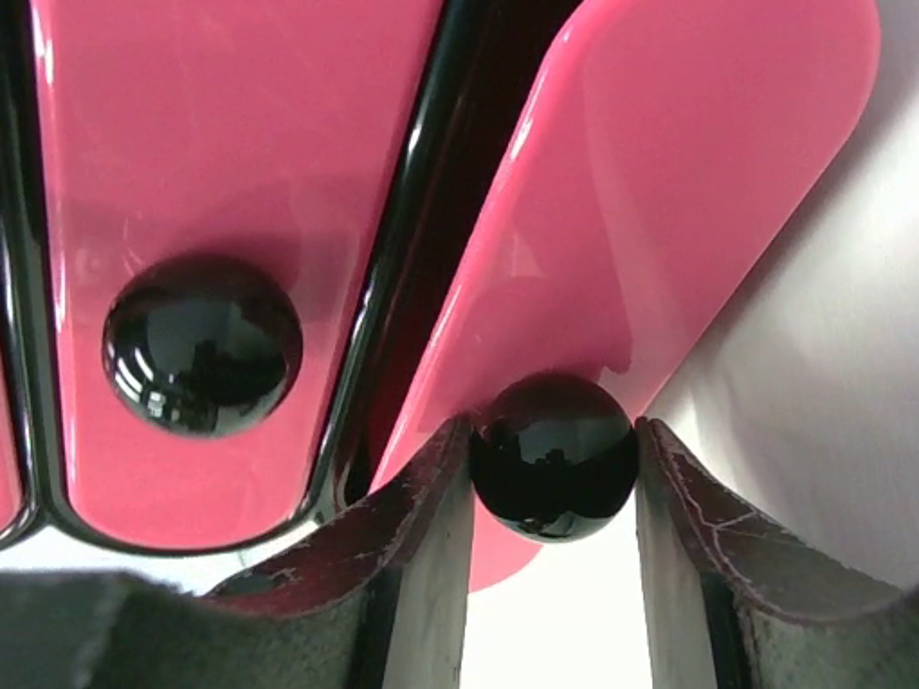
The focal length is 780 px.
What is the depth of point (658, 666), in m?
0.104
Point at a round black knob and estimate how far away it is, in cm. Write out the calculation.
Location: (202, 325)
Edges: (202, 257), (202, 435)
Span in the image = 435 - 257 = 178 px
True span ≈ 2.9 cm
Depth = focal length · true span / span in the image = 780 · 2.9 / 178 = 12.7 cm
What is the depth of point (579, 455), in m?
0.132
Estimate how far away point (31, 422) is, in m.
0.152
